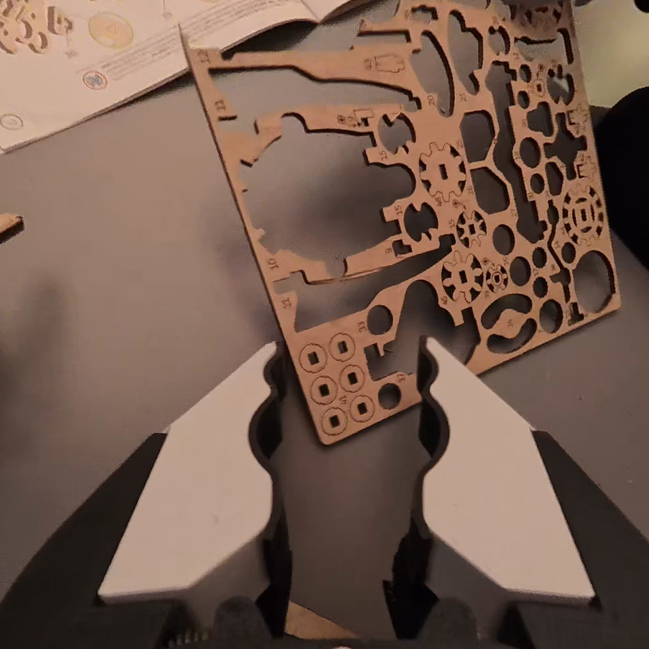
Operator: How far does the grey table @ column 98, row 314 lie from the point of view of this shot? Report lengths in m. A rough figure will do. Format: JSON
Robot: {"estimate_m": 0.15}
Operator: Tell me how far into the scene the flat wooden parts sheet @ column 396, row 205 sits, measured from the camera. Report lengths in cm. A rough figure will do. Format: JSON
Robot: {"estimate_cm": 17}
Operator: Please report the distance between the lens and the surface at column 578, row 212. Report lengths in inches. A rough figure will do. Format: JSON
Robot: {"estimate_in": 8}
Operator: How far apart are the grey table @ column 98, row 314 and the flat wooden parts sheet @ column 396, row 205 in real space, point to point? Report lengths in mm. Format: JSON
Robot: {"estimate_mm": 112}
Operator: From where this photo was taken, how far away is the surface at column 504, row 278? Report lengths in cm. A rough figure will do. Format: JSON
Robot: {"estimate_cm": 19}
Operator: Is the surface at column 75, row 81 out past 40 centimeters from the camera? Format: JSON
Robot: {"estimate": false}
